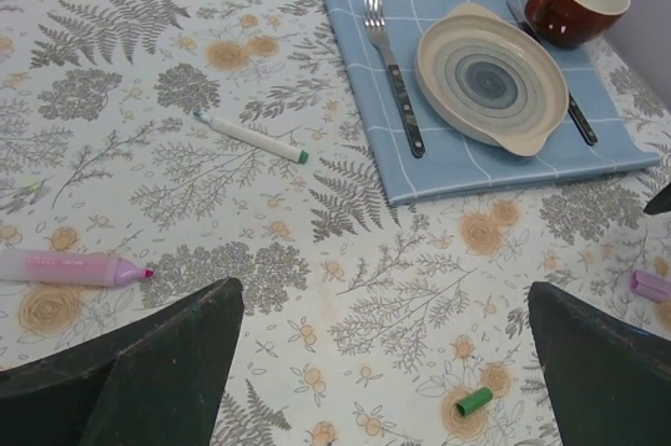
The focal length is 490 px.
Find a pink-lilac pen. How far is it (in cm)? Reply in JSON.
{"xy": [76, 267], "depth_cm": 35.5}
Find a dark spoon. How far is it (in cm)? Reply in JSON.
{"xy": [573, 110], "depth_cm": 59.0}
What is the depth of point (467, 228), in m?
0.482
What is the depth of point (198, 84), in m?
0.472
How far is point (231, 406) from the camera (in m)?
0.357
